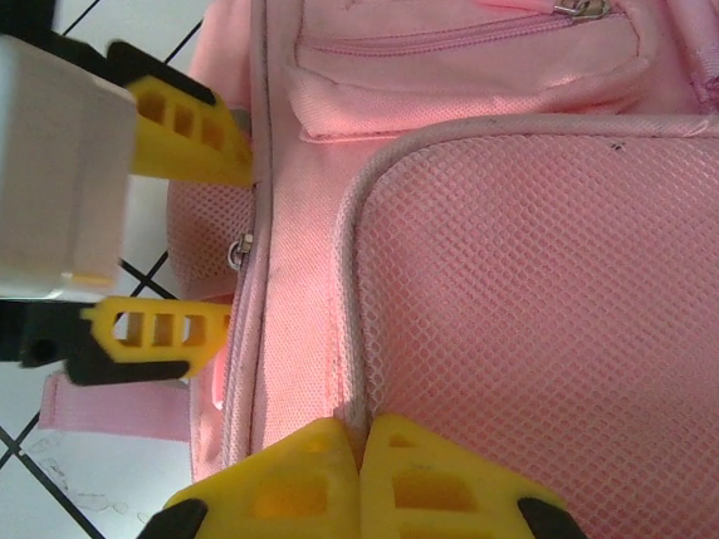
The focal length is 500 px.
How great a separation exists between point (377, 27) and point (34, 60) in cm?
11.8

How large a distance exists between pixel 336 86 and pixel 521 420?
0.367 ft

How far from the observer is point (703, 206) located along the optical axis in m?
0.110

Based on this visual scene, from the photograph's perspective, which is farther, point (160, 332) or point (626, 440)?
point (160, 332)

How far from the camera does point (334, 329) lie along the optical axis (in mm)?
96

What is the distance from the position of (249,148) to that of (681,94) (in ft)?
0.462

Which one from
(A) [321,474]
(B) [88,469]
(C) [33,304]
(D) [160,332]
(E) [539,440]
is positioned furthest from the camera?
(B) [88,469]

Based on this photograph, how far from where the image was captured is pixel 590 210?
0.107 metres

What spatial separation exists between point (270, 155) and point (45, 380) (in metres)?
0.177

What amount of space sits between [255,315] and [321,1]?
0.393ft

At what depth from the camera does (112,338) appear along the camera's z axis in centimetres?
14.4

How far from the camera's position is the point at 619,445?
9.7cm

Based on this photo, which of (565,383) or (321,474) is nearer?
(321,474)

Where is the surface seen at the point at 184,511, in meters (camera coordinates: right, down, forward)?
(-0.022, 0.030, 0.061)

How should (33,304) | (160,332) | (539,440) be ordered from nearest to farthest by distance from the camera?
(539,440) → (33,304) → (160,332)

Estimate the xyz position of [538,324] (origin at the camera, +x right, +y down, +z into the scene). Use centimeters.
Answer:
(3.6, 1.1, 10.1)

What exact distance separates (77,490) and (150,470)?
1.44 inches

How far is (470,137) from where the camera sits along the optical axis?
109 millimetres

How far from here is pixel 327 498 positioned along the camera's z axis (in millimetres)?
66

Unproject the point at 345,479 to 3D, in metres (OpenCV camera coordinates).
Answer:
(-0.002, 0.029, 0.069)

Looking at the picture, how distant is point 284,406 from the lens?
126 millimetres

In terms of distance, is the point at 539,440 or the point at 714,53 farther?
the point at 714,53

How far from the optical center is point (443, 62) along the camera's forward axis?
15.7 centimetres
